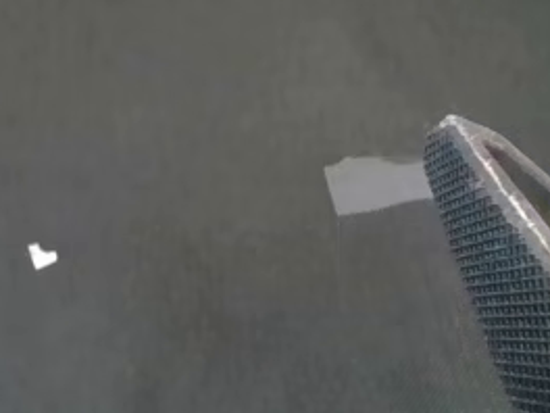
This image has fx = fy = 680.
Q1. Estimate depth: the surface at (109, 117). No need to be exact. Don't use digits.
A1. Fifteen inches.

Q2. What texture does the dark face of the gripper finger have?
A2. It has a grid of small raised bumps.

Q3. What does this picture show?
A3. It shows a dark grey surface with a small bright white scrap, a larger pale grey piece, and part of a textured gripper finger.

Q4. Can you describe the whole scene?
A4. A plain, dark grey surface fills most of the view. A small bright white scrap lies on the left, and a pale grey, roughly rectangular piece is nearer the right. A gripper finger with a dark textured face and a light-coloured frame comes in from the right edge, next to the pale grey piece.

